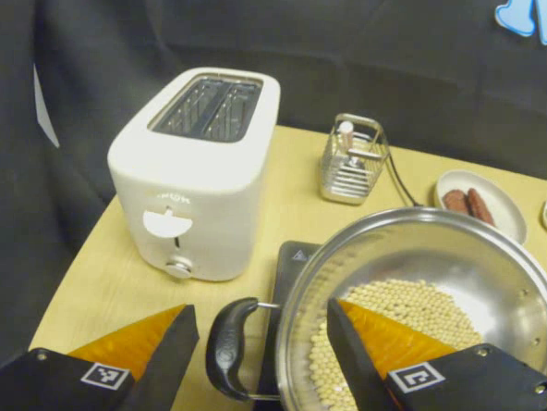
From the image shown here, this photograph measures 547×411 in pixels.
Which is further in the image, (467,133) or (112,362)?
(467,133)

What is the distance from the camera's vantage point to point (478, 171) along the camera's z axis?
597 millimetres

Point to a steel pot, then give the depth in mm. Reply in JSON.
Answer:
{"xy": [468, 272], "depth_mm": 260}

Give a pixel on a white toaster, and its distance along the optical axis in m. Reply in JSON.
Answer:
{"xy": [191, 175], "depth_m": 0.203}

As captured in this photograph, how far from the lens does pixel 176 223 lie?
0.215 meters

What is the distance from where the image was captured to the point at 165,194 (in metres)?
0.209

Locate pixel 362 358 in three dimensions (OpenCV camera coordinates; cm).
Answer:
(3.5, 7.0, 9.9)

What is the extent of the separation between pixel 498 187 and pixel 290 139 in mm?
469

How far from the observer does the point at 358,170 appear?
42.2 cm

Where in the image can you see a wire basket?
(353, 159)

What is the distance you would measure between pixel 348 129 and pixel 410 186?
26.3 centimetres

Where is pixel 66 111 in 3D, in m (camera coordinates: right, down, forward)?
(-0.512, -0.244, 0.562)

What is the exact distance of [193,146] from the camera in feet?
0.730

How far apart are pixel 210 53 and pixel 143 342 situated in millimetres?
555

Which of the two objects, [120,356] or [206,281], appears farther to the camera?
[206,281]

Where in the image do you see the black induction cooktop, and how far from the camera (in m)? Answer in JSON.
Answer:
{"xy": [291, 263], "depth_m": 0.302}

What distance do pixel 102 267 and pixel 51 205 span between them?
1.346ft

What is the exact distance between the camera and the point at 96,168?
0.694 metres

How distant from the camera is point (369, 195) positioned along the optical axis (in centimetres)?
47.9

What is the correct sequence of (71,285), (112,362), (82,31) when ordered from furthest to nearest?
1. (82,31)
2. (71,285)
3. (112,362)

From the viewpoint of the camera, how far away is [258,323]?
0.968 feet
